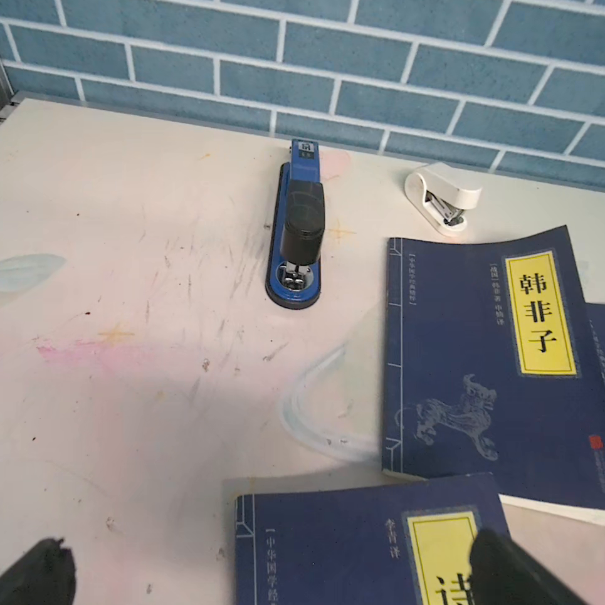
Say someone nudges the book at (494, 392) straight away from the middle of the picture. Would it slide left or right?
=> Right.
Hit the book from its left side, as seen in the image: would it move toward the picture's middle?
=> No.
